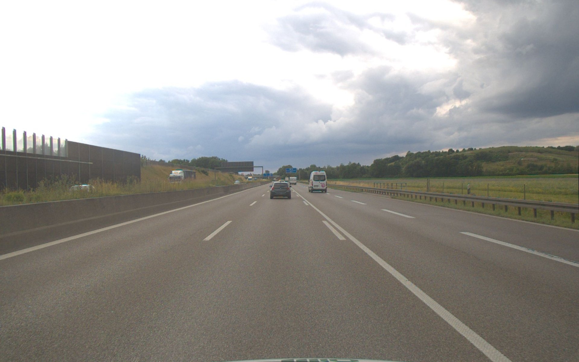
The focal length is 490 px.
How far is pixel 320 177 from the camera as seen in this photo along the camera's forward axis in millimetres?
60783

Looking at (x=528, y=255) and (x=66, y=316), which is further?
(x=528, y=255)

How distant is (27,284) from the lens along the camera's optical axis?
7494 millimetres

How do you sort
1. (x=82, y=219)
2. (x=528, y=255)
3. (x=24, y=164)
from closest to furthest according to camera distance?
1. (x=528, y=255)
2. (x=82, y=219)
3. (x=24, y=164)

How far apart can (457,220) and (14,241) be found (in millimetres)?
15254

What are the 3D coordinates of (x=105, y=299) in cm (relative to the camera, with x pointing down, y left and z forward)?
(152, 249, 643)

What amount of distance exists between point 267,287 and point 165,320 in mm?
1885

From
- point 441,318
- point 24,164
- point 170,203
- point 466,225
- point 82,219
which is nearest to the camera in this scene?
point 441,318

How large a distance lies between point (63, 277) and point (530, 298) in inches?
277

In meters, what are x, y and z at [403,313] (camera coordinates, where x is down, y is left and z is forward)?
(1.52, -1.29, 5.73)

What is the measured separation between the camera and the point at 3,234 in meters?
10.9

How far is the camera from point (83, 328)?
5.12 meters

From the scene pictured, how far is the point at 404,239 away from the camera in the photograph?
13055mm

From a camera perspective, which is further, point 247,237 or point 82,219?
point 82,219

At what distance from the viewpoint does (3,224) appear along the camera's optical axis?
11.1 metres

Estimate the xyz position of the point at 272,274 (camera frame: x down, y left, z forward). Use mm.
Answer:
(1528, 366, 8111)

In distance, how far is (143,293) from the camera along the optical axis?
22.1 feet

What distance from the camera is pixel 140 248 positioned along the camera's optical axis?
36.9ft

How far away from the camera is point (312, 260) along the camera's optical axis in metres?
9.59

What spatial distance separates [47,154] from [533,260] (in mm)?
58070

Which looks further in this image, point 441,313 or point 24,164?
point 24,164

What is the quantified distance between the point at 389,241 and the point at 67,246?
7.90 m

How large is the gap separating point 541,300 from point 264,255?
5326mm
